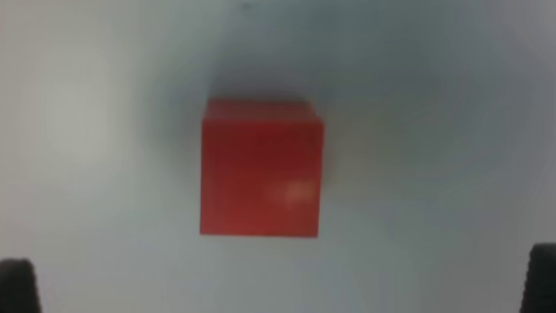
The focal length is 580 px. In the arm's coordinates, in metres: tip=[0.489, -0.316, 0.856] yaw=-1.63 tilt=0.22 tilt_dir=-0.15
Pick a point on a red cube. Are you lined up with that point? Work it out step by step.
Red cube: pixel (262, 167)
Where the gripper would land: (260, 185)
Offset right in the picture ≈ 0.001 m
Offset up in the picture ≈ 0.006 m
Picture right, in the arm's axes = (cos(yaw), sin(yaw)) = (cos(-1.63), sin(-1.63)) = (-0.059, -0.998)
Picture up, in the arm's axes = (-sin(yaw), cos(yaw)) = (0.998, -0.059)
Move = offset right × picture right + offset up × picture up = 0.001 × (-0.059, -0.998) + 0.006 × (0.998, -0.059) = (0.006, -0.001) m
Goal = tip + move = (0.489, -0.316) + (0.006, -0.001) = (0.495, -0.317) m
Length of the move = √(0.006² + (-0.001)²) = 0.006 m
Lined up (within 0.02 m)? 0.006 < 0.02, so yes
